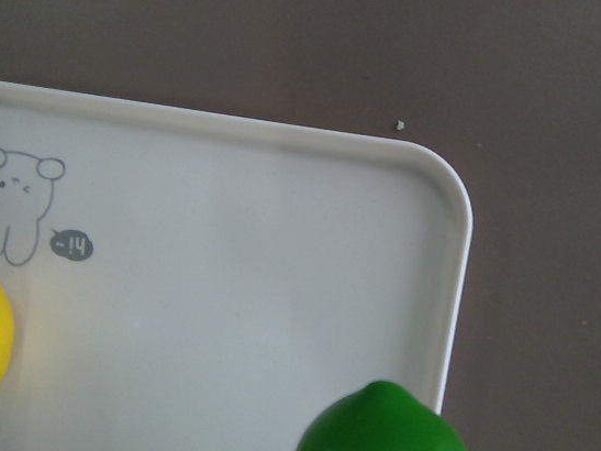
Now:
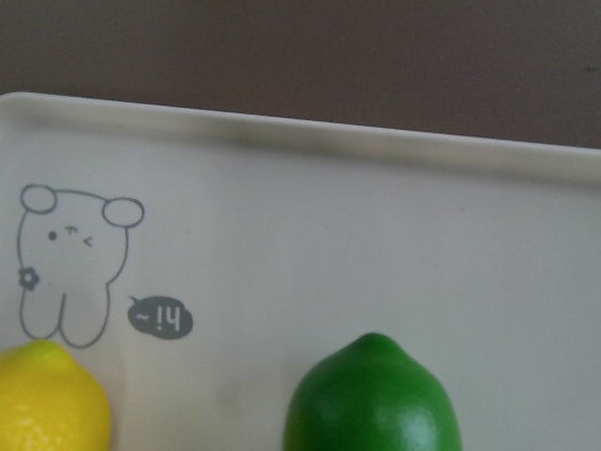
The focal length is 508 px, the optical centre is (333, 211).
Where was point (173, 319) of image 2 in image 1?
[80, 246]
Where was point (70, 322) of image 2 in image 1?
[11, 247]
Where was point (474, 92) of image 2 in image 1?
[288, 91]
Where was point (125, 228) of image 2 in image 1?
[52, 180]
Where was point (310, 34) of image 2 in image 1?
[184, 44]
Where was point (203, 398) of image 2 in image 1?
[96, 303]
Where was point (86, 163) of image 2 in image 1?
[28, 132]
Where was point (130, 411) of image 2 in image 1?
[47, 311]
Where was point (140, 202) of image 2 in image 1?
[62, 162]
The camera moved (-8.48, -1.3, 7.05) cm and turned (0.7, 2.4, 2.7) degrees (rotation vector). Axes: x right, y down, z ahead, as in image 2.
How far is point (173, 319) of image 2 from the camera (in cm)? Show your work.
Match in image 1: (80, 246)
Lens distortion: small
With the camera's turn undone = (80, 246) rotated by (-0.7, -2.4, -2.7) degrees = (55, 266)
Shift in x = 55 - 173 = -118 px
Pixels from centre = 55 - 333 = -278 px
Depth = (focal length * move right - pixels from centre * move ahead) / shift = (508 * (-8.48) - (-278) * 7.05) / (-118) = (-4307.84 - (-1959.9)) / (-118) = -2347.94 / (-118) = 19.9 cm
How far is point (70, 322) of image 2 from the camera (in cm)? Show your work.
Match in image 1: (11, 247)
Lens distortion: small
With the camera's turn undone = (11, 247) rotated by (-0.7, -2.4, -2.7) degrees = (-18, 270)
Shift in x = -18 - 70 = -88 px
Pixels from centre = -18 - 333 = -351 px
Depth = (focal length * move right - pixels from centre * move ahead) / shift = (508 * (-8.48) - (-351) * 7.05) / (-88) = (-4307.84 - (-2474.55)) / (-88) = -1833.29 / (-88) = 20.8 cm
